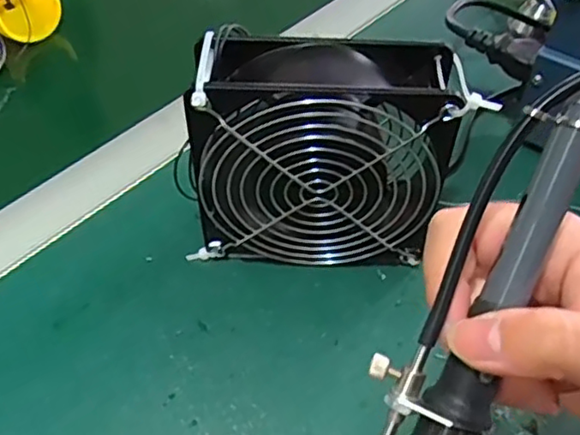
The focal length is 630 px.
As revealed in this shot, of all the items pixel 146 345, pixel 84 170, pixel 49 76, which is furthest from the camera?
pixel 49 76

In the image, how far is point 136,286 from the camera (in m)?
0.34

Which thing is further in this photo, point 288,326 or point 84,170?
point 84,170

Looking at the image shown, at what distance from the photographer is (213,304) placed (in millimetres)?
339

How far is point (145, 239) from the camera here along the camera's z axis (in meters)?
0.36

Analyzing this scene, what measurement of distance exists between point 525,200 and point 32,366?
0.25 m

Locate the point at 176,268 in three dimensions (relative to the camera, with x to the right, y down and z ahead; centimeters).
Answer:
(-6.3, 2.8, 35.1)

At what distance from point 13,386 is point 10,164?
82.4 centimetres

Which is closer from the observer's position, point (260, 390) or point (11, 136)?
point (260, 390)

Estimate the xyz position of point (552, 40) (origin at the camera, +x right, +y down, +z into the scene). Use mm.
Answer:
(150, -101, 357)

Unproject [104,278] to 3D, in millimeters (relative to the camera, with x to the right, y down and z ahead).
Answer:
(-102, 34, 348)

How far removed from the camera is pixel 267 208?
1.041 ft

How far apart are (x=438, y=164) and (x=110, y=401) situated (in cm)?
19.2

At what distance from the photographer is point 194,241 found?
0.36 meters

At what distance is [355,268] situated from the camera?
347 mm

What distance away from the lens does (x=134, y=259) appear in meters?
0.35

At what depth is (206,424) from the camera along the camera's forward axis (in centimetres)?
29.8

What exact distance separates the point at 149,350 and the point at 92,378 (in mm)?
30

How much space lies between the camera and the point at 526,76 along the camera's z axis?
1.256 ft

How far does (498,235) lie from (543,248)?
0.047 ft

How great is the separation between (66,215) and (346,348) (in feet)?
0.59

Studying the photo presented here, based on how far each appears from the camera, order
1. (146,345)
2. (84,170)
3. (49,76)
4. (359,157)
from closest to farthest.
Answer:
(359,157)
(146,345)
(84,170)
(49,76)

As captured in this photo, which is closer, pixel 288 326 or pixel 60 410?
pixel 60 410
